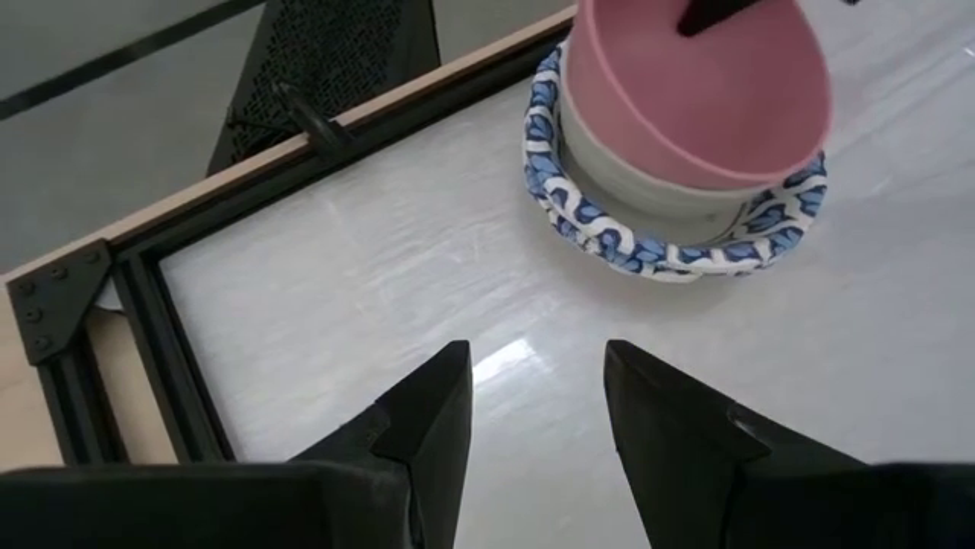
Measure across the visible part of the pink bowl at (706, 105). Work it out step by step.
Actual span ~ 13.7 cm
Opposite edges: (573, 95), (829, 95)
Span in pixels = 829 - 573 = 256 px
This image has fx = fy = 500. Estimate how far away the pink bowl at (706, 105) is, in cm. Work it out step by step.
Depth = focal length * actual span / span in pixels = 500 * 13.7 / 256 = 26.8 cm
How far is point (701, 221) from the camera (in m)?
0.279
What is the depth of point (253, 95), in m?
0.692
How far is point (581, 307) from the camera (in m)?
0.329
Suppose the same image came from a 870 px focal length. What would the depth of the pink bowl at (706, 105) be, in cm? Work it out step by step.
Depth = focal length * actual span / span in pixels = 870 * 13.7 / 256 = 46.6 cm
